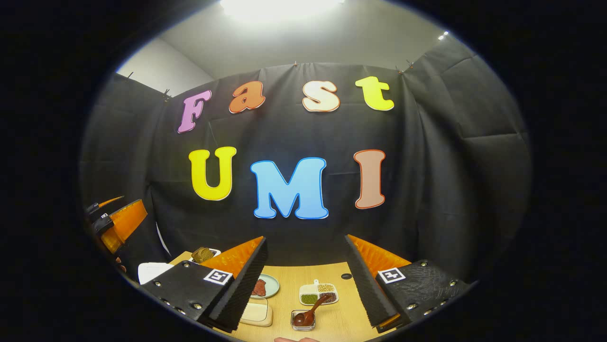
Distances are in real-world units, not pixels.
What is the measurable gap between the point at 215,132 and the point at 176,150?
30.8 centimetres

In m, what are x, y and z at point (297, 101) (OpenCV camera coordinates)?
(-0.036, -0.417, 0.694)

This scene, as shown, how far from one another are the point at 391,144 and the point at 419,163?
0.617ft

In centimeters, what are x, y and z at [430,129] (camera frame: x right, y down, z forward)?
(66.3, -26.5, 56.5)

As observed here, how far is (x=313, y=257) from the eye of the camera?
66.3cm

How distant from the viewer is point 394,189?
65.5cm

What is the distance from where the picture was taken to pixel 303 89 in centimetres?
69.9

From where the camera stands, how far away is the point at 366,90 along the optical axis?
0.686 m

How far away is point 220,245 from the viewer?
672 mm

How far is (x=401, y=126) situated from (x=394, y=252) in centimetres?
78.7

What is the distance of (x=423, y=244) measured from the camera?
19.46 inches

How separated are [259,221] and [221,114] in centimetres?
67.3

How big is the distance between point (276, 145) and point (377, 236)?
28.40 inches

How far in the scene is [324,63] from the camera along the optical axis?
720mm

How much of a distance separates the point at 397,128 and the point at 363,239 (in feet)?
2.197

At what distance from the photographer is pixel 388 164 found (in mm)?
661

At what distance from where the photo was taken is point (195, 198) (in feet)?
2.208

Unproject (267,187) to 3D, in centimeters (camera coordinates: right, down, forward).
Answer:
(-16.8, 7.2, 67.2)
